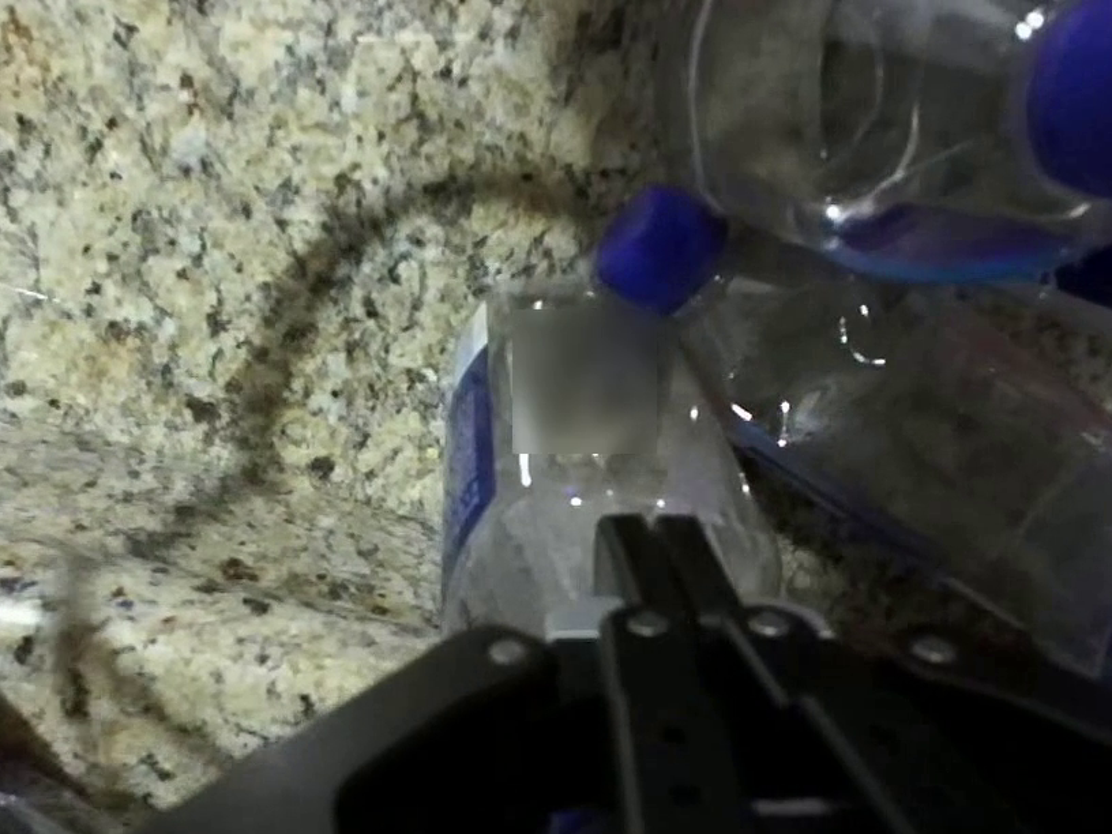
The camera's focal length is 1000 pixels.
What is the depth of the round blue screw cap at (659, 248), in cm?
25.7
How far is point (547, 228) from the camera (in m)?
0.296
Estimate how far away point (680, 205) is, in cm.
25.0
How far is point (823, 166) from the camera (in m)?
0.173
